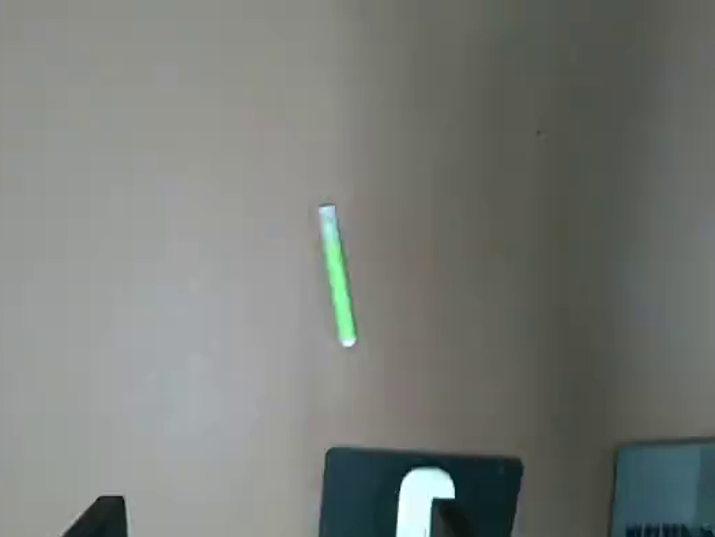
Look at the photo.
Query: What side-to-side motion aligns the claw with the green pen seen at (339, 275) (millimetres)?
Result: right 30 mm
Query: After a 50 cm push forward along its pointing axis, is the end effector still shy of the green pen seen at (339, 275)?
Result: no
